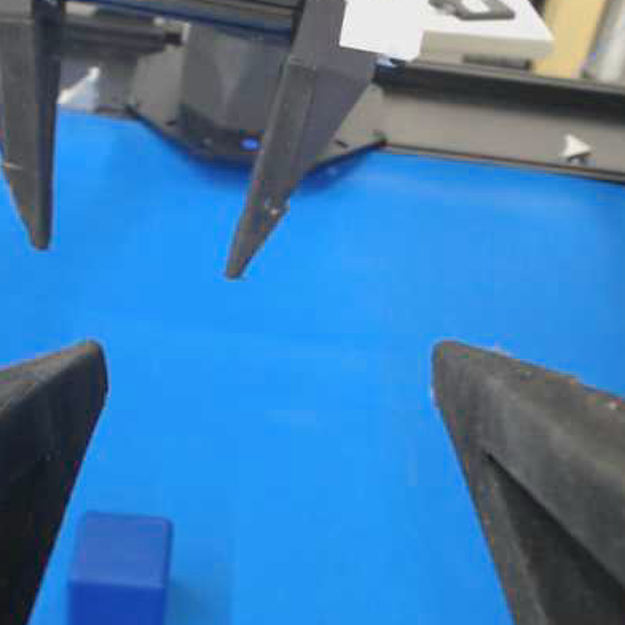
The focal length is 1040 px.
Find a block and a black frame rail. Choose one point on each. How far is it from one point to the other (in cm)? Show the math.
Block: pixel (120, 576), depth ≈ 41.4 cm
Black frame rail: pixel (498, 142), depth ≈ 82.3 cm
Gap in the image plane ≈ 34.0 cm
Depth gap = 82.3 - 41.4 = 40.9 cm
Straight-line distance = √(gap in the image plane² + depth gap²) = √(34.0² + 40.9²) = 53.2 cm
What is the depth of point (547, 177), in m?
0.803
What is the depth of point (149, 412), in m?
0.546
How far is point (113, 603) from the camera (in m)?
0.418
